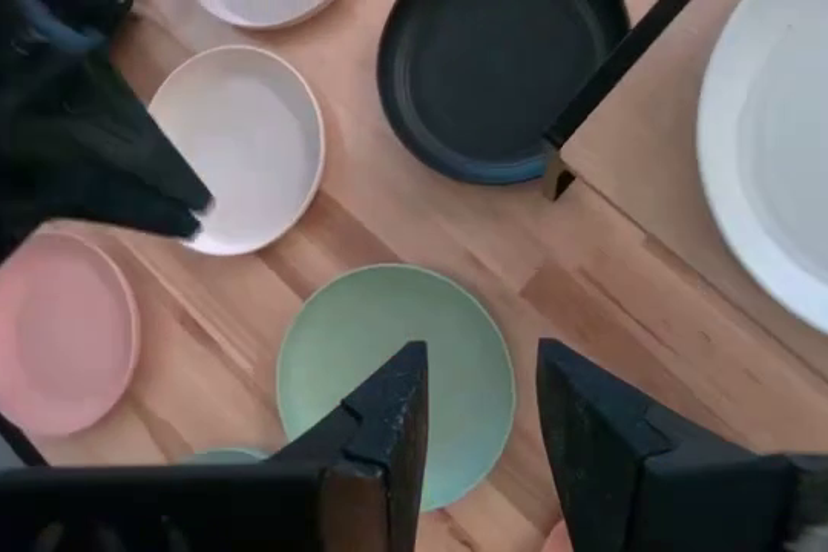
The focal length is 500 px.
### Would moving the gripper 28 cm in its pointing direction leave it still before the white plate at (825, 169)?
no

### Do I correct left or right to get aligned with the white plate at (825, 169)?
right

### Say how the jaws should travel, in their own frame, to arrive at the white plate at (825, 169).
16.0 cm to the right, 2.4 cm up, 12.5 cm forward

